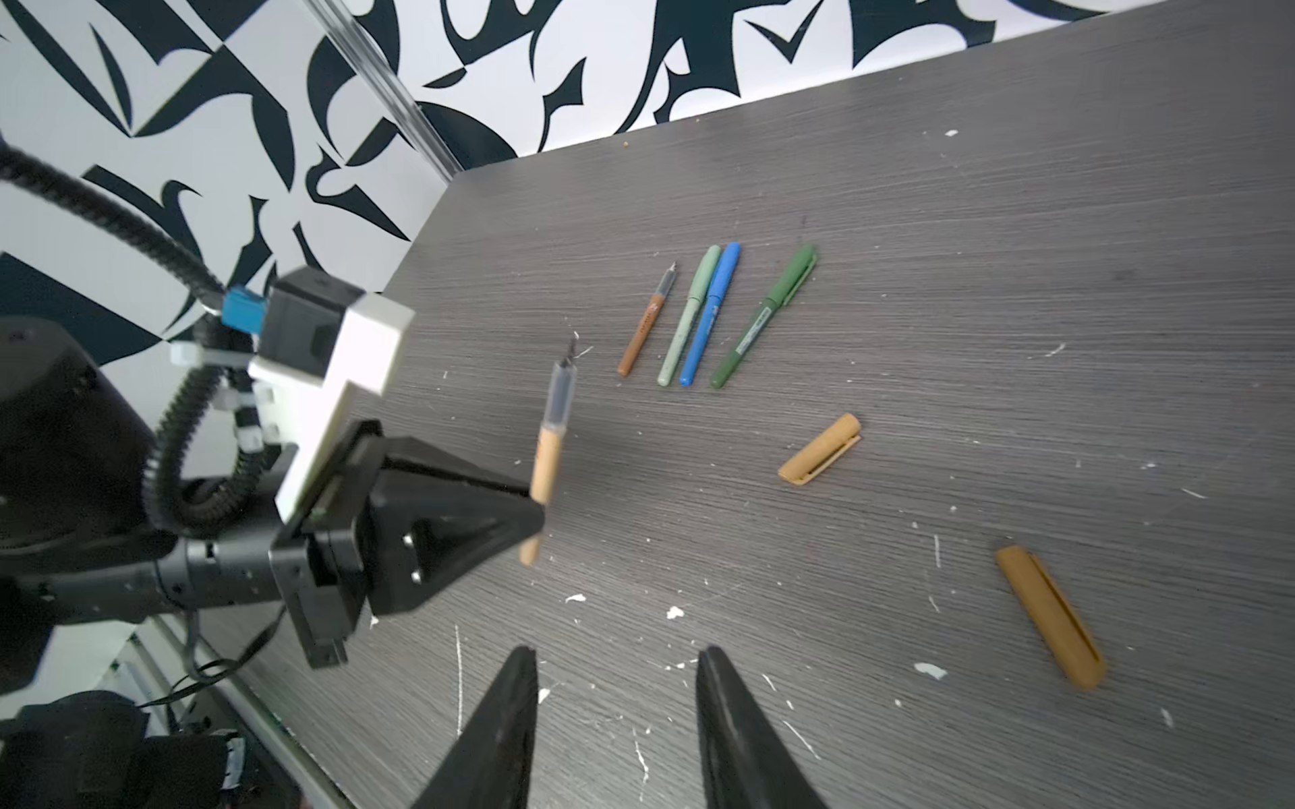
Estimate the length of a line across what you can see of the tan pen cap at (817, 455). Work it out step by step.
Physical size ≈ 5.8 cm
Edge pixels: (786, 481), (859, 422)
Apparent size = √((859 - 786)² + (481 - 422)²) = 94 px
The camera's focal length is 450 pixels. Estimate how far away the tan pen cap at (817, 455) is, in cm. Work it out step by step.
Distance from the camera = focal length × physical size / apparent size = 450 × 5.8 / 94 = 27.8 cm
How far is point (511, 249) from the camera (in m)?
0.60
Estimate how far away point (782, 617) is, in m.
0.27
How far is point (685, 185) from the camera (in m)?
0.50
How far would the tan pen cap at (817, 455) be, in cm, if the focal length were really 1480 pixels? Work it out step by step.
Distance from the camera = focal length × physical size / apparent size = 1480 × 5.8 / 94 = 91.3 cm
